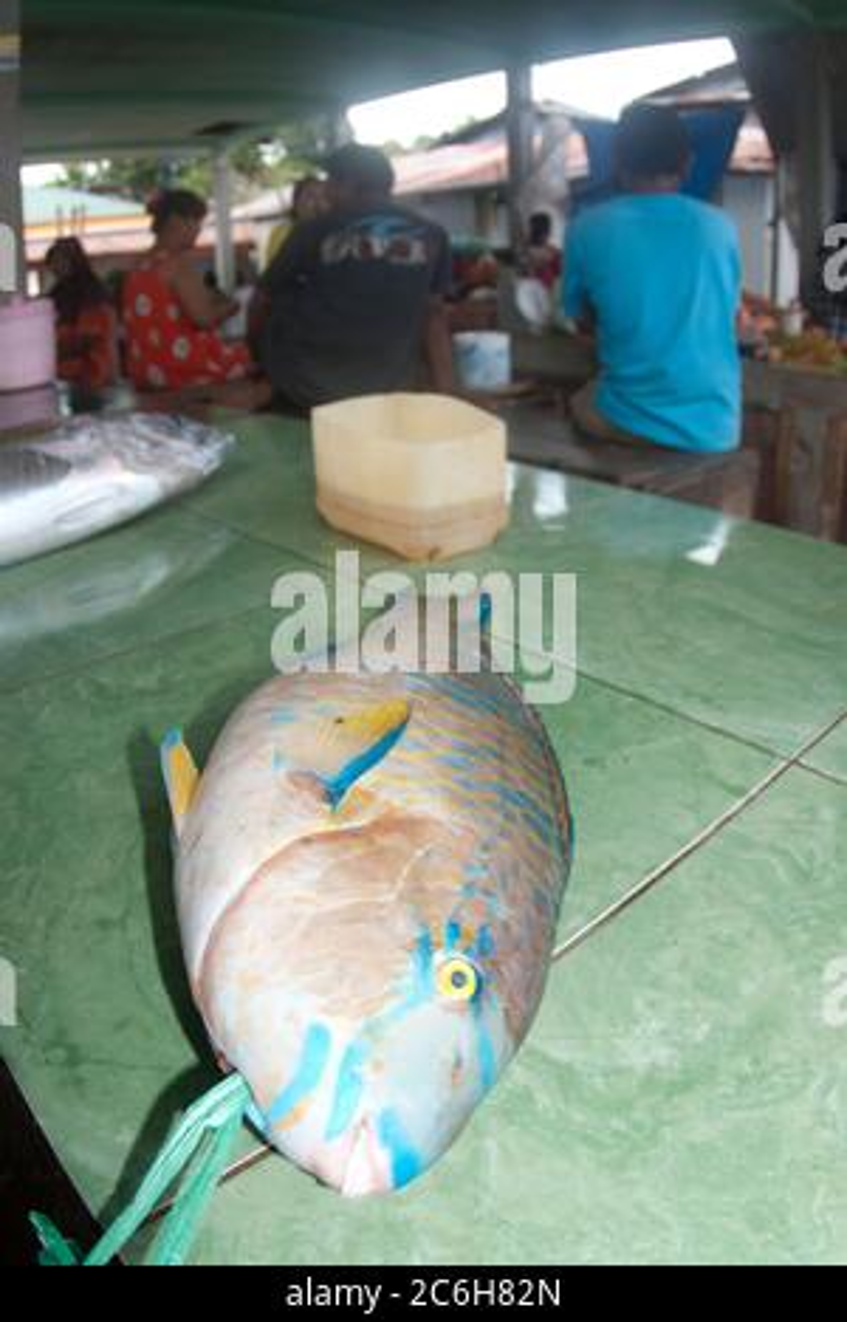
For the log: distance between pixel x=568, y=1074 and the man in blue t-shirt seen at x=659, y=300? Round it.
about 249 cm
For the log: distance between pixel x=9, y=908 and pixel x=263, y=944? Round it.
about 39 cm
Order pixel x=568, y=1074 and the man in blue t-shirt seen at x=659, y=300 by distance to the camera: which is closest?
pixel x=568, y=1074
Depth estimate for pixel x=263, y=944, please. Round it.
about 109 cm
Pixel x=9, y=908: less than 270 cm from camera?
yep
